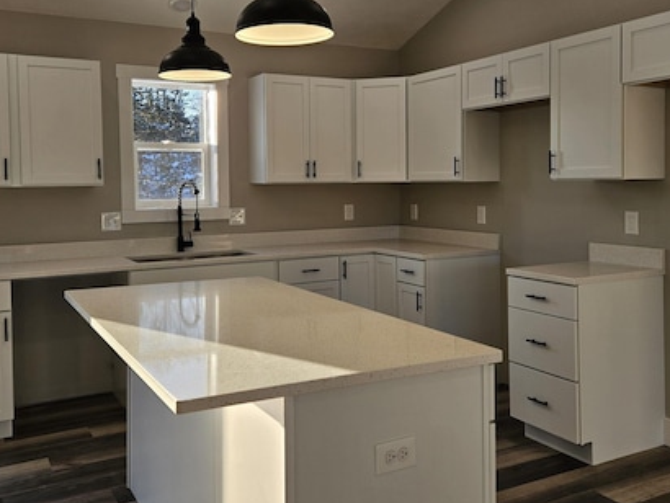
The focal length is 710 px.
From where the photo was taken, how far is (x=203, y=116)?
491 centimetres

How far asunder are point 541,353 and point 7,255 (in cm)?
314

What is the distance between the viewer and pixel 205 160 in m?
4.93

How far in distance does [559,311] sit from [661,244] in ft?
2.16

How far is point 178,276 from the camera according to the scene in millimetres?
4250

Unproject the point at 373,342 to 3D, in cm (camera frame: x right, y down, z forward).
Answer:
(11, 26, 210)

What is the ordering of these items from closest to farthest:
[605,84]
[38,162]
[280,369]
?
1. [280,369]
2. [605,84]
3. [38,162]

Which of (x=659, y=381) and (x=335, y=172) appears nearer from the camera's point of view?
(x=659, y=381)

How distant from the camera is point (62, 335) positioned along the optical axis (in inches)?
179

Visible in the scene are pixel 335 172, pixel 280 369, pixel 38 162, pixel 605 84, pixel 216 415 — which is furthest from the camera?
pixel 335 172

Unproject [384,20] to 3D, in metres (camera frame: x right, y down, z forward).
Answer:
(0.37, -1.70, 5.08)

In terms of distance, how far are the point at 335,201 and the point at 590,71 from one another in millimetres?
2405

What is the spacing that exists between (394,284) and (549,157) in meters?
1.41

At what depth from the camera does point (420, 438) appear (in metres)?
1.91

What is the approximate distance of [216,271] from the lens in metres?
4.36

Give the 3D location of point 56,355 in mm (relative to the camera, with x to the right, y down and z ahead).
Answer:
(-1746, 644, 4539)

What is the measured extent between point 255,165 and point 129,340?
9.55 feet

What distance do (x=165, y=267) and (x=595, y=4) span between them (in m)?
2.85

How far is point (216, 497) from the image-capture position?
2.16 metres

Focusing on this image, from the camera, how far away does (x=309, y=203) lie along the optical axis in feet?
17.4

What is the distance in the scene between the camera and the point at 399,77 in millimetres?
5183

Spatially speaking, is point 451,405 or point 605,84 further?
point 605,84
